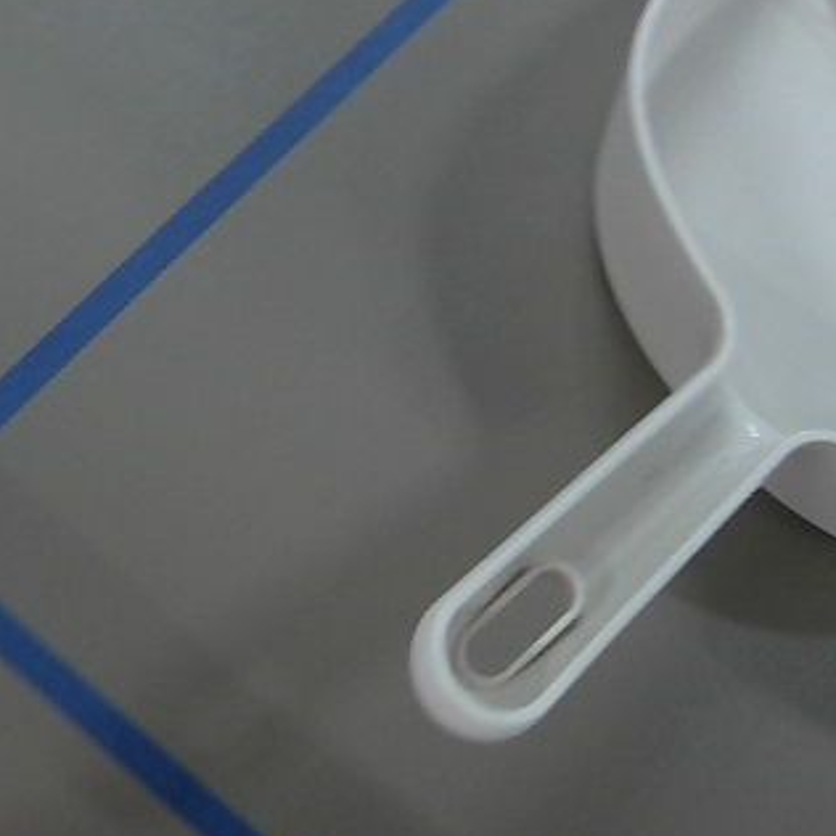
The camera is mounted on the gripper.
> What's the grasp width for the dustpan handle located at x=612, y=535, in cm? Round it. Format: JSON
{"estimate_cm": 3}
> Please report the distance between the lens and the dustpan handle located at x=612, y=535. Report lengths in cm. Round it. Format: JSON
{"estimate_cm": 31}
